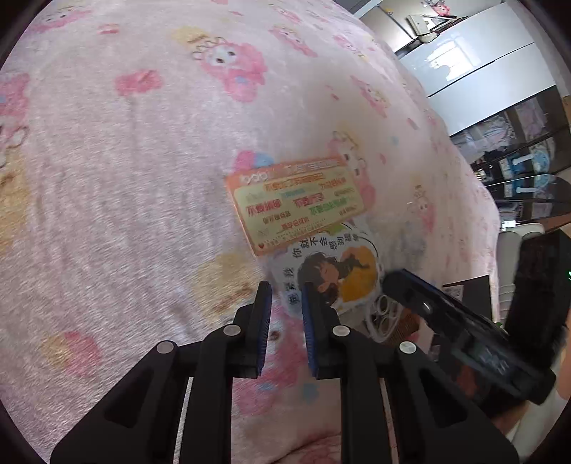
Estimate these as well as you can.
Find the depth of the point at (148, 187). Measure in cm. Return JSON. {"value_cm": 9.9}
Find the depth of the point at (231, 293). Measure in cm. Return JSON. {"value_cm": 12.0}
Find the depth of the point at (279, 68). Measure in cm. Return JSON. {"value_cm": 19.2}
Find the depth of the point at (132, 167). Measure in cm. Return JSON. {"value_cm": 9.3}
